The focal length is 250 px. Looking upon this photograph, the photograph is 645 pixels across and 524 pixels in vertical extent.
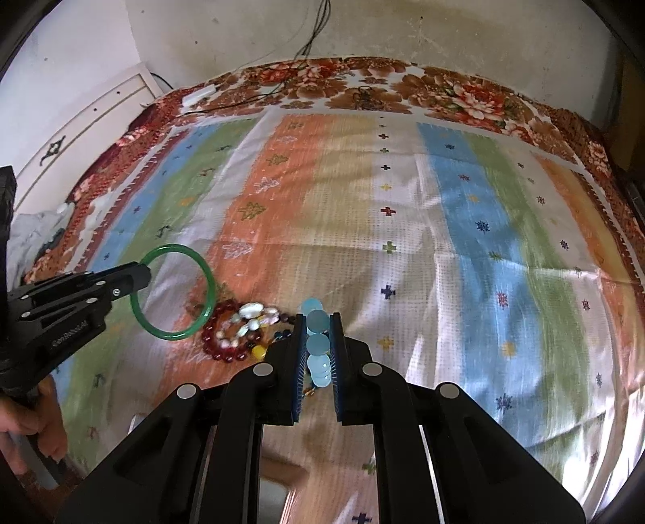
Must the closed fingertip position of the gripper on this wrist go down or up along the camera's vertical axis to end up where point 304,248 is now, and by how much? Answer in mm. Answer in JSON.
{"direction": "up", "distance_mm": 54}

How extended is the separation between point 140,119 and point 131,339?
960 millimetres

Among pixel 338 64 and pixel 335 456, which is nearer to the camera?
pixel 335 456

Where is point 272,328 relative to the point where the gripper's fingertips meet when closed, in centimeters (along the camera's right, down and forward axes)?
(-5.1, 2.8, 11.2)

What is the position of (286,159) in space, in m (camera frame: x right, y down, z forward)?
(-0.063, -0.184, 0.408)

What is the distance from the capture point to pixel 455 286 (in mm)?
241

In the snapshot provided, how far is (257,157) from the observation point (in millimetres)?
423

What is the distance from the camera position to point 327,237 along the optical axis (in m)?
0.297

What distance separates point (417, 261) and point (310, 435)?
21.0cm

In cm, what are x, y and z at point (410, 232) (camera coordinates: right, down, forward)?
(10.9, -3.9, 28.9)

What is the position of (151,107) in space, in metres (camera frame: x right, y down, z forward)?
(-0.712, -0.655, 0.696)

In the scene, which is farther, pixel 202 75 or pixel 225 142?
pixel 202 75

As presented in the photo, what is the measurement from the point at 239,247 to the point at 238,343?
0.129 meters

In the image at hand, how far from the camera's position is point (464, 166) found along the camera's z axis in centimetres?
37.3

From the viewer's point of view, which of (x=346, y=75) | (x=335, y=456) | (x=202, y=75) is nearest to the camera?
(x=335, y=456)

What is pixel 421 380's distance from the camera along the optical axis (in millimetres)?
194

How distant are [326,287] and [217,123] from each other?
1.895 feet

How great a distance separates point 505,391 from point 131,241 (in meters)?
0.558

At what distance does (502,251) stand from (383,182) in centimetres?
19.9

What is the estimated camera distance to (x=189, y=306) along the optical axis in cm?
25.8

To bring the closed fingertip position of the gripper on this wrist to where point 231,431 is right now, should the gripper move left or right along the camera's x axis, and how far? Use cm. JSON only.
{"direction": "left", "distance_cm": 2.3}

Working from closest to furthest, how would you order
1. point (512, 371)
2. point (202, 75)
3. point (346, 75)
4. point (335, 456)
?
point (335, 456)
point (512, 371)
point (346, 75)
point (202, 75)

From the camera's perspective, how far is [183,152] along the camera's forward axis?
19.17 inches

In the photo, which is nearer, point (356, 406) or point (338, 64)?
point (356, 406)

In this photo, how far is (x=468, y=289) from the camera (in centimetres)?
23.6

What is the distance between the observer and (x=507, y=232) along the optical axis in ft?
0.914

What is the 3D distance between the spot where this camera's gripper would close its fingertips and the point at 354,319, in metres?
0.113
